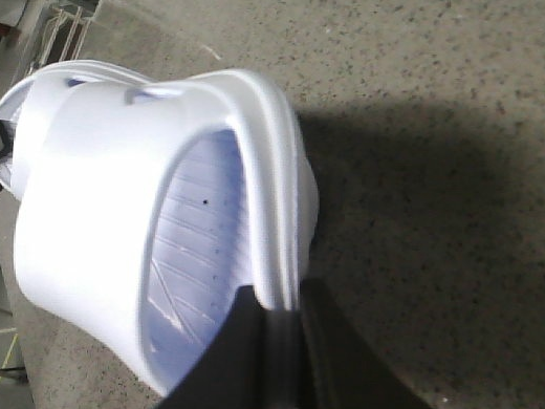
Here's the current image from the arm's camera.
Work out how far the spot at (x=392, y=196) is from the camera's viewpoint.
8.5 inches
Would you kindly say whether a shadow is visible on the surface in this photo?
Yes, there is a dark shadow on the surface.
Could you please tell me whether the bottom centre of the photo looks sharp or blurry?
The bottom centre of the photo looks dark and blurry.
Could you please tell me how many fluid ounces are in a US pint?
16 US fluid ounces
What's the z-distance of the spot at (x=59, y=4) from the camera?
40.1 inches
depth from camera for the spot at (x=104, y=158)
5.5 inches
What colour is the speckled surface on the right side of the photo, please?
The speckled surface is greyish-brown.
